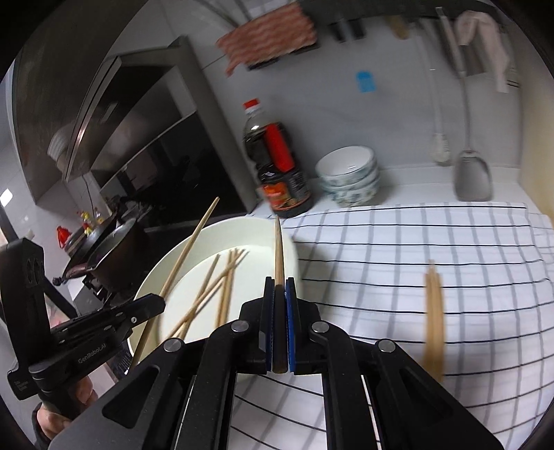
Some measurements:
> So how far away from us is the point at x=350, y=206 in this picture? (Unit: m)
0.390 meters
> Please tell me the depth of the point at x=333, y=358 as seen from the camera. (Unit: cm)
6.1 centimeters
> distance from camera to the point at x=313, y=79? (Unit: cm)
34.3 centimeters
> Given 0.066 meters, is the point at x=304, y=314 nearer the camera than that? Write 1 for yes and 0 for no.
0
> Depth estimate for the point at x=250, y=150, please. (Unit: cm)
39.9 centimeters
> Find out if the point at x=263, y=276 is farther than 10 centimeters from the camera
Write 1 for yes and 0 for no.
1
